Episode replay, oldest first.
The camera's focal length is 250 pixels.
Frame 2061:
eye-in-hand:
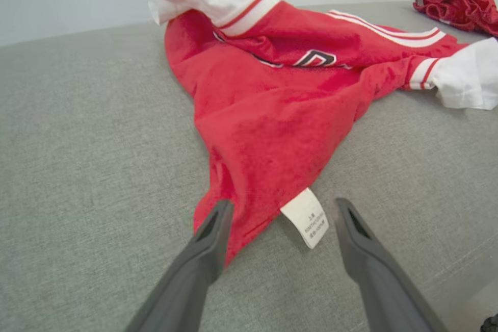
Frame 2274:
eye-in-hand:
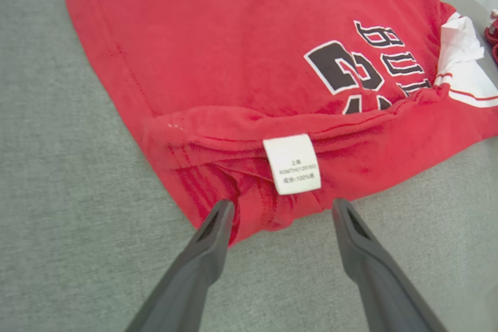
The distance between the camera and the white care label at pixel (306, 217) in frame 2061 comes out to 15 cm.
